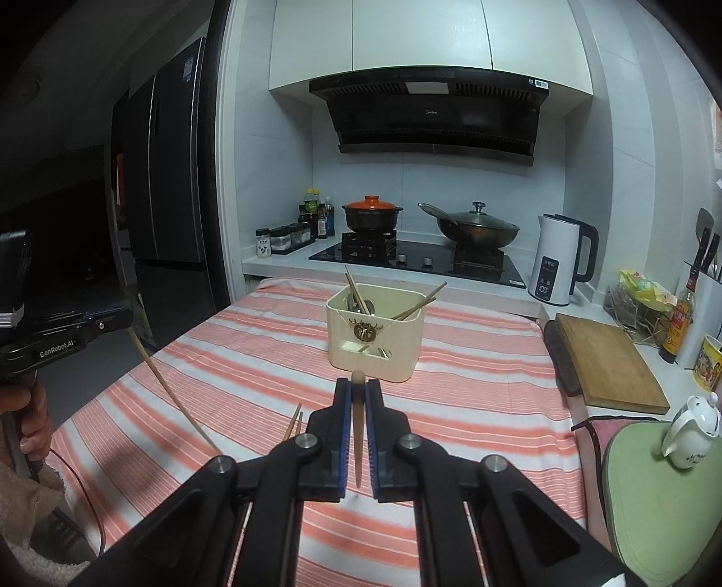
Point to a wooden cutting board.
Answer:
(607, 361)

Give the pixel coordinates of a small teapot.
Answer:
(690,434)

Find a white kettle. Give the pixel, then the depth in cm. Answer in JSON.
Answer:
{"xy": [562, 267], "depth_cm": 58.8}

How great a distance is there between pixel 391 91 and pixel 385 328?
0.975 metres

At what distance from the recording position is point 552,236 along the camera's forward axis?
58.7 centimetres

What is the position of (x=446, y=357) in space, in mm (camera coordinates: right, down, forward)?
(184, 93, 537)

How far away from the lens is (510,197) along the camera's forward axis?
1040mm

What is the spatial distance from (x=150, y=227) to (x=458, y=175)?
154.5 cm

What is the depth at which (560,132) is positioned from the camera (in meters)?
0.795

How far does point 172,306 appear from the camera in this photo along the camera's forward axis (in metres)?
1.242

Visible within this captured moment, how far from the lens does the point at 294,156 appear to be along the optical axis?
1147 mm

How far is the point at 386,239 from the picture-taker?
3.519ft

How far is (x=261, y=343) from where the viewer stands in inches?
23.18

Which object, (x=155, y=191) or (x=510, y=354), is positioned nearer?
(x=510, y=354)

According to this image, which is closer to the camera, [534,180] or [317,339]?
[317,339]

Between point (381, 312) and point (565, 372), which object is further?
point (381, 312)

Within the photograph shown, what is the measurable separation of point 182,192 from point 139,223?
1.763ft

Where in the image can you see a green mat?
(663, 497)

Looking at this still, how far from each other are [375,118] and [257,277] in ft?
2.708

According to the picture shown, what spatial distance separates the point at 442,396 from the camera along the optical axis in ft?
1.437

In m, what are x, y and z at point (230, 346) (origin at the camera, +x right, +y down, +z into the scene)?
(-0.281, 0.077, 0.572)
